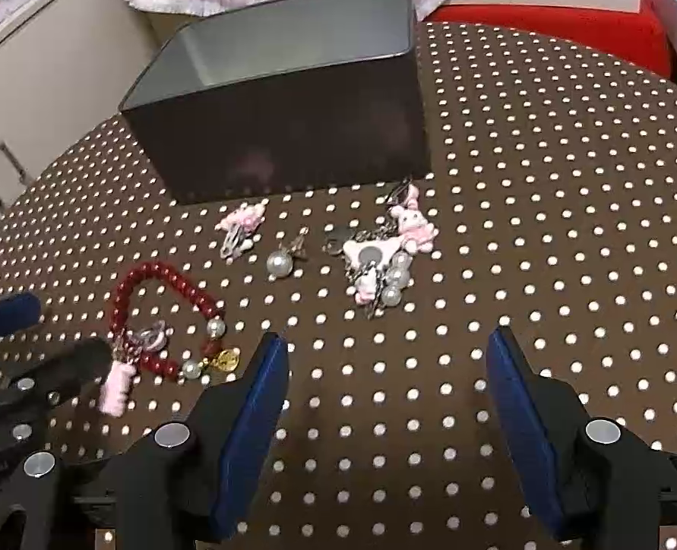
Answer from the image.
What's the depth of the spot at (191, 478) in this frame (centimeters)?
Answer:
Roughly 7.5 cm.
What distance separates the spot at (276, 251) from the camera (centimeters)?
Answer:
Roughly 21.7 cm.
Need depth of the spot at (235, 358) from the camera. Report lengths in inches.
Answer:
Roughly 7.4 in.
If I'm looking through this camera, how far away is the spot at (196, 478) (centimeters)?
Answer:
Roughly 7.4 cm.
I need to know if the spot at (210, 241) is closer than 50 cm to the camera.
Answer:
Yes.
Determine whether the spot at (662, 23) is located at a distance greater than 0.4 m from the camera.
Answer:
Yes.
